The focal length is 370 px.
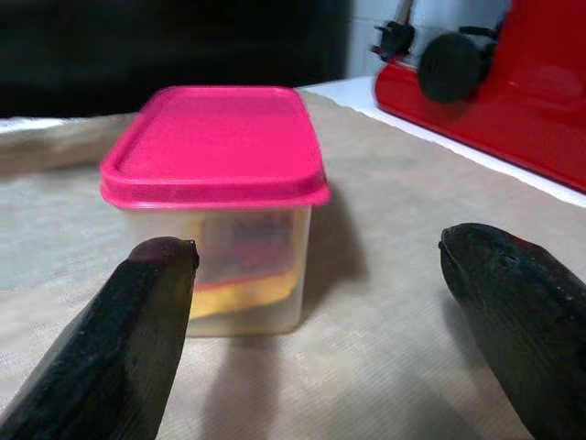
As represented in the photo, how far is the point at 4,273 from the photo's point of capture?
0.149 meters

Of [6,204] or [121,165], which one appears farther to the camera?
[6,204]

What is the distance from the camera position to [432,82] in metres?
0.279

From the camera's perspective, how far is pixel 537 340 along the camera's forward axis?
0.064 meters

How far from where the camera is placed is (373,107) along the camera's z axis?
36.0 cm

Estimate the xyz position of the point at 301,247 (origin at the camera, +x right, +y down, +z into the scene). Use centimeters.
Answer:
(0.3, 1.0, 12.3)

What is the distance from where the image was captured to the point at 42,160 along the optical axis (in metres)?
0.229

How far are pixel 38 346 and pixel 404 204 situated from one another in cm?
17.7

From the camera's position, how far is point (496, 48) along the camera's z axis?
0.250 metres

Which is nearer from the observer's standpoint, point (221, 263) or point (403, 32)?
point (221, 263)

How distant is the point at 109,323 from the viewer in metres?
0.060

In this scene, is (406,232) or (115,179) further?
(406,232)

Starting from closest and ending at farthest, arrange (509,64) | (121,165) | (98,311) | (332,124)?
(98,311) < (121,165) < (509,64) < (332,124)

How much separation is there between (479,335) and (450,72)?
9.38 inches

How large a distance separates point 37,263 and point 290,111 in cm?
12.5

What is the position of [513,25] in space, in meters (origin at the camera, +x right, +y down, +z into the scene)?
(0.143, -0.123, 0.237)

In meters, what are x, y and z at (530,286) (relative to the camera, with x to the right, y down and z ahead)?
(0.044, 0.013, 0.068)

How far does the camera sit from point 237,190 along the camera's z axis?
10.7cm

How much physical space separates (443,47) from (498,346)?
0.829ft

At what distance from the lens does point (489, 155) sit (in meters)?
0.274

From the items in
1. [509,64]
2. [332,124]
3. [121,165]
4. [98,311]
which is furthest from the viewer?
[332,124]

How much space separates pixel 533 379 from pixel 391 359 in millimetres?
59

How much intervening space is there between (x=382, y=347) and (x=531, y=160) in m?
0.195
